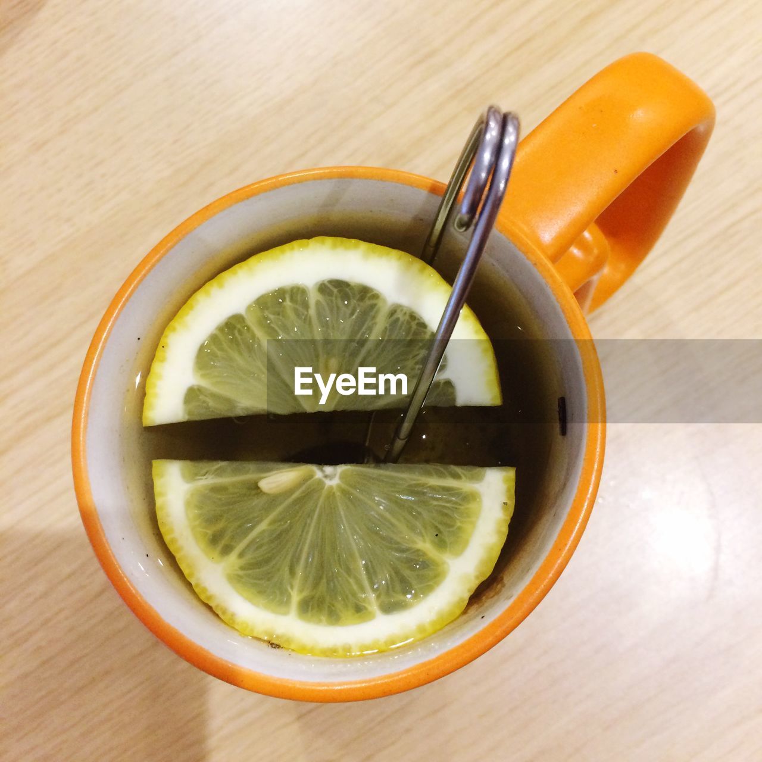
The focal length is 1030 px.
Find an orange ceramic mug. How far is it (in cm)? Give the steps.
Position in the image: (530, 250)
Endpoints: (127, 603), (703, 95)
Size in the image = sqrt((703 - 127)^2 + (603 - 95)^2) = 768 px
True size ≈ 12.4 cm
Distance from the camera = focal length * true size / size in the image = 1030 * 12.4 / 768 = 16.6 cm
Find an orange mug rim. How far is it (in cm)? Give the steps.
Position in the image: (418, 669)
Endpoints: (71, 452), (597, 486)
Size in the image = sqrt((597 - 71)^2 + (486 - 452)^2) = 527 px
True size ≈ 8.1 cm
Distance from the camera = focal length * true size / size in the image = 1030 * 8.1 / 527 = 15.8 cm
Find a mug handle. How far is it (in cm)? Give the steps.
Position in the image: (608, 171)
Endpoints: (555, 265), (672, 66)
Size in the image = sqrt((672 - 555)^2 + (265 - 66)^2) = 231 px
True size ≈ 3.7 cm
Distance from the camera = focal length * true size / size in the image = 1030 * 3.7 / 231 = 16.5 cm
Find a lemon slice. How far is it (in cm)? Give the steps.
Position in the image: (333, 546)
Endpoints: (165, 539), (497, 552)
Size in the image = sqrt((497 - 165)^2 + (552 - 539)^2) = 332 px
True size ≈ 5.8 cm
Distance from the camera = focal length * true size / size in the image = 1030 * 5.8 / 332 = 18.0 cm
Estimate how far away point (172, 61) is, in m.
0.228
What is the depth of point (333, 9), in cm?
22.7
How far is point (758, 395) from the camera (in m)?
0.216
